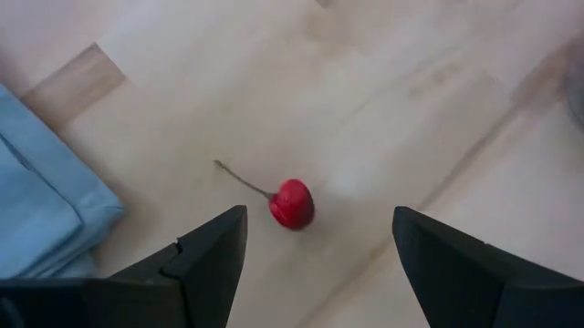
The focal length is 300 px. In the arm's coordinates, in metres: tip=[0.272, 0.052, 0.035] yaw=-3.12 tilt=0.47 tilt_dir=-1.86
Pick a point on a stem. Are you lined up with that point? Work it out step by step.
Stem: pixel (245, 182)
Where the gripper would land: (311, 215)
Offset right in the picture ≈ -0.029 m
Offset up in the picture ≈ 0.015 m
Picture right, in the arm's axes = (cos(yaw), sin(yaw)) = (cos(-3.12), sin(-3.12)) = (-1.000, -0.022)
Picture up, in the arm's axes = (-sin(yaw), cos(yaw)) = (0.022, -1.000)
Move = offset right × picture right + offset up × picture up = -0.029 × (-1.000, -0.022) + 0.015 × (0.022, -1.000) = (0.029, -0.014) m
Goal = tip + move = (0.272, 0.052) + (0.029, -0.014) = (0.301, 0.038) m
Distance to move = √(0.029² + (-0.014)²) = 0.032 m
Lined up (within 0.02 m)? 0.032 ≥ 0.02, so no
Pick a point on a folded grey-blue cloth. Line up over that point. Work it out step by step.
Folded grey-blue cloth: pixel (41, 205)
Where the gripper would land: (311, 215)
Offset right in the picture ≈ -0.111 m
Offset up in the picture ≈ 0.004 m
Picture right, in the arm's axes = (cos(yaw), sin(yaw)) = (cos(-3.12), sin(-3.12)) = (-1.000, -0.022)
Picture up, in the arm's axes = (-sin(yaw), cos(yaw)) = (0.022, -1.000)
Move = offset right × picture right + offset up × picture up = -0.111 × (-1.000, -0.022) + 0.004 × (0.022, -1.000) = (0.111, -0.002) m
Goal = tip + move = (0.272, 0.052) + (0.111, -0.002) = (0.383, 0.050) m
Distance to move = √(0.111² + (-0.002)²) = 0.111 m
Already lined up (within 0.02 m)? 0.111 ≥ 0.02, so no
